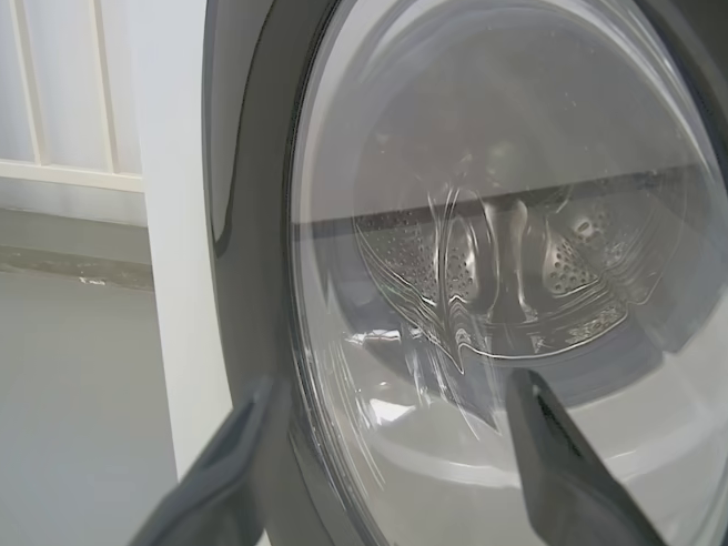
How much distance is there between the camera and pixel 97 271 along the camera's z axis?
1.326 metres

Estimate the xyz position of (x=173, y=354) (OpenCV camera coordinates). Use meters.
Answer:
(-0.164, 0.072, 0.492)

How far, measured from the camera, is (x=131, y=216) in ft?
4.749

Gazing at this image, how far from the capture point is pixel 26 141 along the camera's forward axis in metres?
1.325

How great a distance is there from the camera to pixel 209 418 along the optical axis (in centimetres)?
50.7

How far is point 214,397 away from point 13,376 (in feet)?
2.238

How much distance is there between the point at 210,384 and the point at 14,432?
55.2cm

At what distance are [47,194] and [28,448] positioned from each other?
2.751 ft

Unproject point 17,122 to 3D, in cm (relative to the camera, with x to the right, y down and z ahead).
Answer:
(-78.1, -33.9, 130.8)

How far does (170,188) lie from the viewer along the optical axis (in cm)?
43.0

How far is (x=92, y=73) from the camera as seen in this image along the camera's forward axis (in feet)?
4.073

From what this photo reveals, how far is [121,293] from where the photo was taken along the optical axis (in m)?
1.318

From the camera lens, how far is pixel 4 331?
3.714 feet

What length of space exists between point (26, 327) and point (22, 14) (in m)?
0.650

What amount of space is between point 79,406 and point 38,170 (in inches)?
27.14

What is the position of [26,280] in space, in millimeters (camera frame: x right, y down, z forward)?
(-791, 19, 1353)

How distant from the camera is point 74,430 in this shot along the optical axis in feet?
2.851
